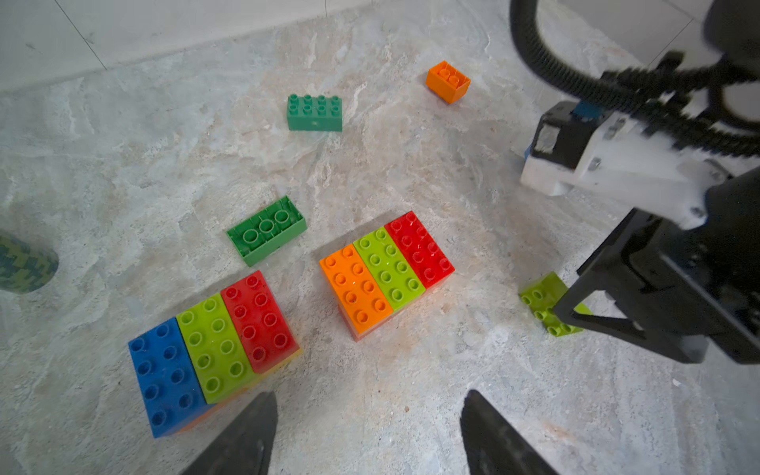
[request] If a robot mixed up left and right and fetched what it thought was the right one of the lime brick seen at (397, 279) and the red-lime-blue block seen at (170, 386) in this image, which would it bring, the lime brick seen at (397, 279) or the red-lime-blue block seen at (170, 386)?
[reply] the red-lime-blue block
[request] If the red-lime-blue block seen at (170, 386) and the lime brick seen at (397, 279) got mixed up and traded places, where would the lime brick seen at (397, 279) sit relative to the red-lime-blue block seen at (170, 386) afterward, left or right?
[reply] left
